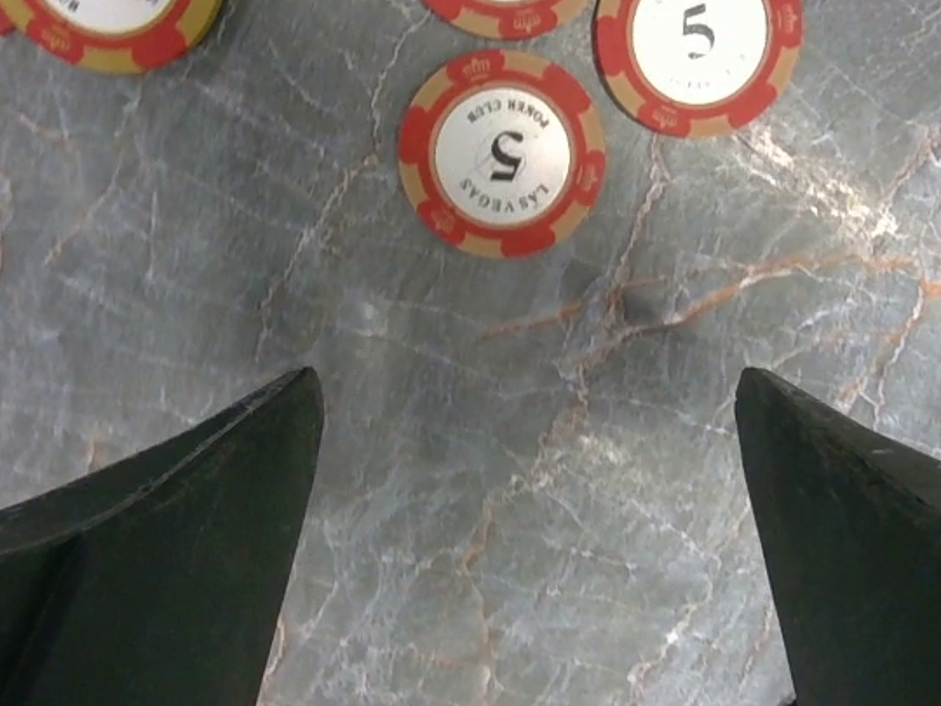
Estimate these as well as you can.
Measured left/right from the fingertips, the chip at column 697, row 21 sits 3.3 centimeters to the right.
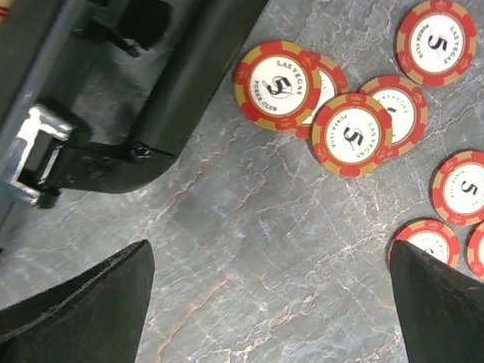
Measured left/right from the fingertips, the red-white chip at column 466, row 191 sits 10.1 centimeters to the right.
